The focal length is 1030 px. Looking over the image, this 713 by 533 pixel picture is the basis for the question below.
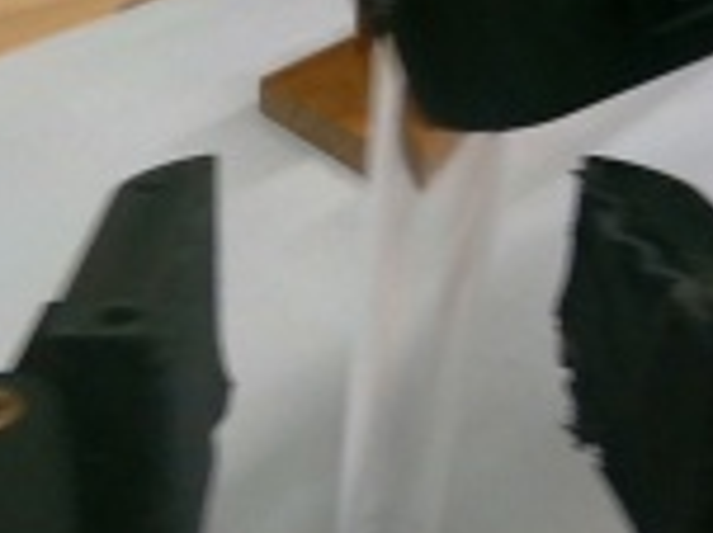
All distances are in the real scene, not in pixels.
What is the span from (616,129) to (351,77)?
100mm

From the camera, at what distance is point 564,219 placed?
0.342 meters

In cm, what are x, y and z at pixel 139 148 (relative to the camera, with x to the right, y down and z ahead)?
(-7.7, -4.2, 35.8)

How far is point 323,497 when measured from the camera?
0.252 metres

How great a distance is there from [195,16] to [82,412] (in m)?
0.381

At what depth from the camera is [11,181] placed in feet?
1.118

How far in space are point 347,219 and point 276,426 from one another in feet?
0.296

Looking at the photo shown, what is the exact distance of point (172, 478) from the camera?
81mm

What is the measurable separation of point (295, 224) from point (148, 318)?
0.254 m

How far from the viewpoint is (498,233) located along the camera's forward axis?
0.334 meters

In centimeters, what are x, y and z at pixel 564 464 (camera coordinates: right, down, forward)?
(5.2, 5.0, 26.6)

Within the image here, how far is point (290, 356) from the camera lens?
0.288 m

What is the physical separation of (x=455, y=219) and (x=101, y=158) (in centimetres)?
27.4

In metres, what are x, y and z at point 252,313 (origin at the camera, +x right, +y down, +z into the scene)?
(-0.031, 0.014, 0.300)

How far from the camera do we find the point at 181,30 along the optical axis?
0.426m

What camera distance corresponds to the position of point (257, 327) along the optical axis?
29.6 centimetres

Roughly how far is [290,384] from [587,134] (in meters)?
0.165

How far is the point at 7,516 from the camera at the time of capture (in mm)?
62
